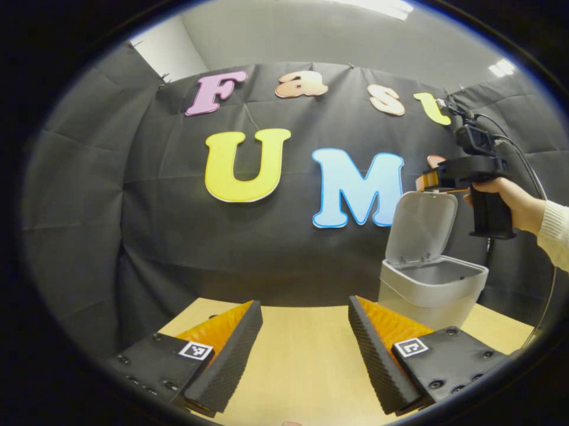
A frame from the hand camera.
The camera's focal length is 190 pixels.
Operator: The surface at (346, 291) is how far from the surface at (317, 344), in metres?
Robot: 0.284 metres
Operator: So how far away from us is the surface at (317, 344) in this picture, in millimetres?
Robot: 421 millimetres
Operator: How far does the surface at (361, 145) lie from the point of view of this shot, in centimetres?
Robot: 67.0 centimetres
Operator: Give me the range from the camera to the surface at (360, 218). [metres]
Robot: 0.646 metres
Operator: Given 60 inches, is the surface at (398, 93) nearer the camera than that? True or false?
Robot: true
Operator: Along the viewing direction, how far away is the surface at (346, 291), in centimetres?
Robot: 64.7 centimetres
